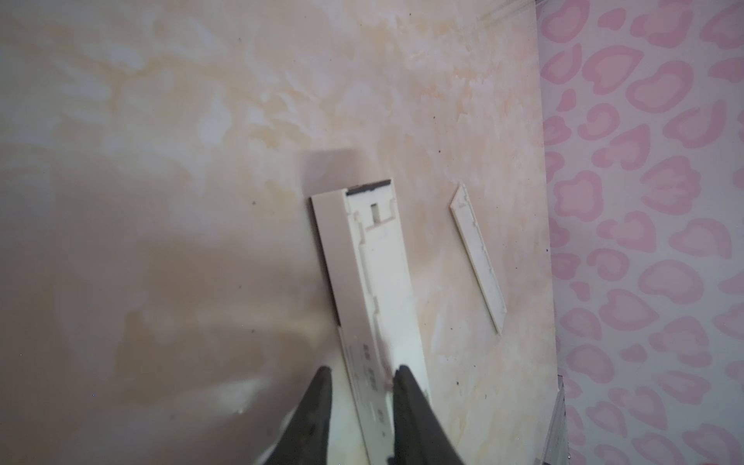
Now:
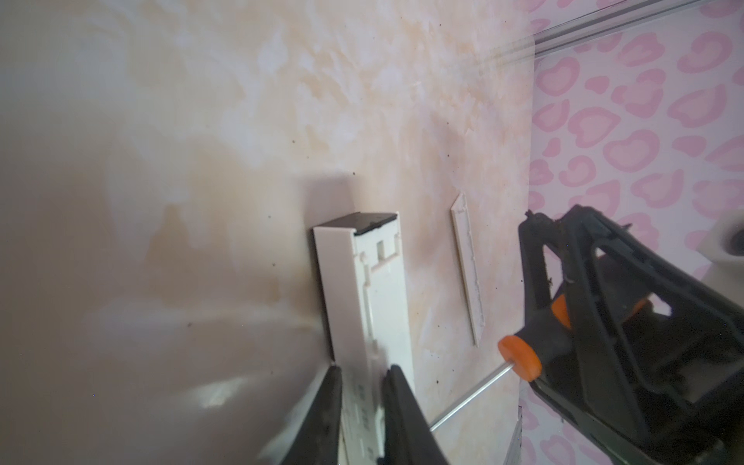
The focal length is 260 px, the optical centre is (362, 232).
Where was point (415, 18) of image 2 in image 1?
[378, 18]
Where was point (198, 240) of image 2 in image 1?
[166, 333]
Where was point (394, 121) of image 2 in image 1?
[368, 138]
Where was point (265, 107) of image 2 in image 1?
[215, 178]
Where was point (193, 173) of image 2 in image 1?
[148, 271]
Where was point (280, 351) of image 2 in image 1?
[274, 408]
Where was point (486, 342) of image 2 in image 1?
[511, 327]
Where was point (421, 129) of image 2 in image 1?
[402, 134]
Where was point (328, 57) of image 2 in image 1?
[279, 99]
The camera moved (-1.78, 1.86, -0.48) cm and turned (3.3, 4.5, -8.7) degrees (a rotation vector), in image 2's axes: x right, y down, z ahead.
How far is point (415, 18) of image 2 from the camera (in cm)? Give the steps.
Match in image 1: (378, 18)
Lens distortion: small, but non-square pixels can throw off triangulation
Estimated depth: about 15.1 cm
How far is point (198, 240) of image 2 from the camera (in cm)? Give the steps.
Match in image 1: (166, 333)
Lens distortion: small
Without the rotation = (166, 333) rotated by (-3.3, -4.5, 8.7) degrees = (111, 323)
Parallax in x = 111 - 198 = -87 px
Pixels from centre = 111 - 362 = -251 px
Depth = (focal length * move right - pixels from centre * move ahead) / parallax = (260 * (-1.78) - (-251) * (-0.48)) / (-87) = (-462.8 - 120.48) / (-87) = -583.28 / (-87) = 6.7 cm
